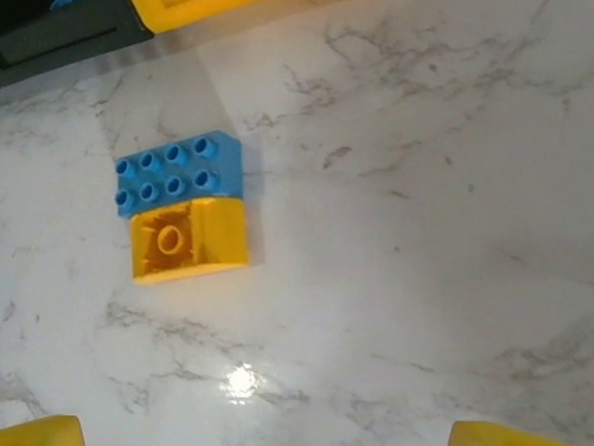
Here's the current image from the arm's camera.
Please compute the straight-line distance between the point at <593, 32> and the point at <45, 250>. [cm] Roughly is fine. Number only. 30
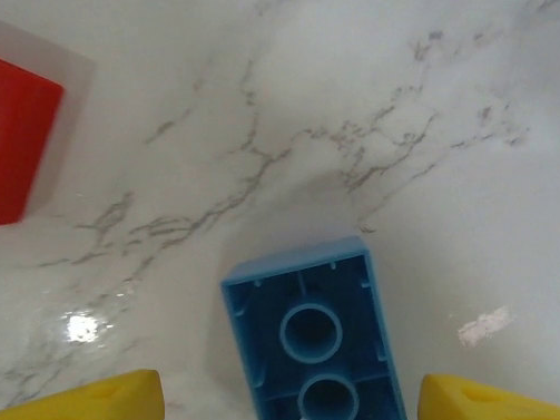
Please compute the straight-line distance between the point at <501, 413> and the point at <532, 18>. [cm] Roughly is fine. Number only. 9
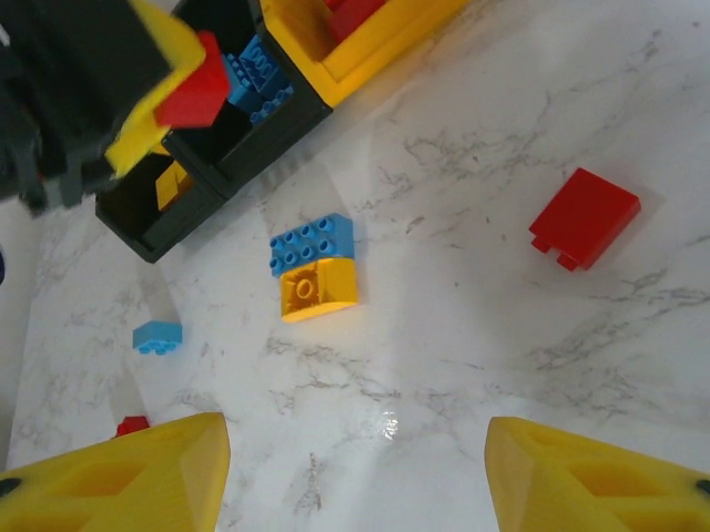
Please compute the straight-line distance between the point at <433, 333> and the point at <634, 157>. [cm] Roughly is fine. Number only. 14
